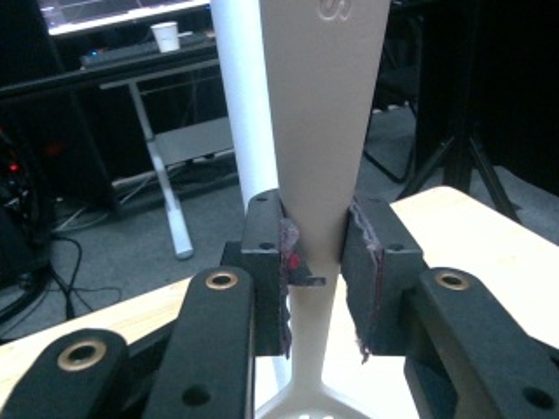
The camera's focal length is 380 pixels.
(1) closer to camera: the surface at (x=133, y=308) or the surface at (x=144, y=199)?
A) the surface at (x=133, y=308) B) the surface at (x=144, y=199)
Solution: A)
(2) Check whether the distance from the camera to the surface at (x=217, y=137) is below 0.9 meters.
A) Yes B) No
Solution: B)
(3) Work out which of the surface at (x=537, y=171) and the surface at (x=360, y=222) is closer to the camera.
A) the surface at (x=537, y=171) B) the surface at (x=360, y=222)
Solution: B)
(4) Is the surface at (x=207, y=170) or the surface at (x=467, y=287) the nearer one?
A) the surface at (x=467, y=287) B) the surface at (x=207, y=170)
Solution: A)
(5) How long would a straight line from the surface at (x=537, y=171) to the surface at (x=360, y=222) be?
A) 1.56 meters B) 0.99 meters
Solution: A)
